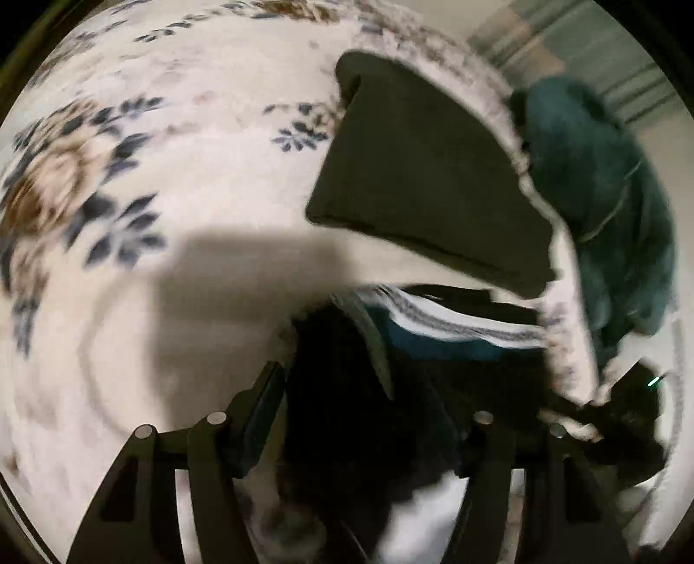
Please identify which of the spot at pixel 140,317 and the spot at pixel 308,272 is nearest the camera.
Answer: spot at pixel 140,317
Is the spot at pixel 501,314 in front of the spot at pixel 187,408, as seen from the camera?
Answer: No
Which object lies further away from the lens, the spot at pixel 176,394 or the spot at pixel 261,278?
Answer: spot at pixel 261,278
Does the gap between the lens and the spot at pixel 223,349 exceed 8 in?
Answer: No
